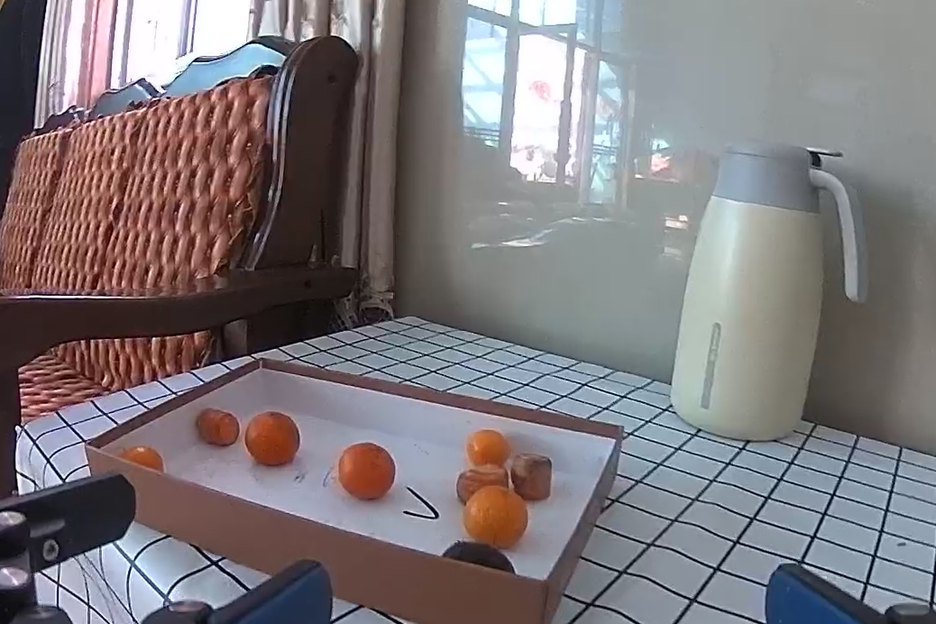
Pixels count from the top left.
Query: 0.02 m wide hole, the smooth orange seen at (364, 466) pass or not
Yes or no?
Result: no
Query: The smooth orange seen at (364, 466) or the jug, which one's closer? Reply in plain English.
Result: The smooth orange is nearer the lens.
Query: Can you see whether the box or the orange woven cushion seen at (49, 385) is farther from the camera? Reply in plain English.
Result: That's the orange woven cushion.
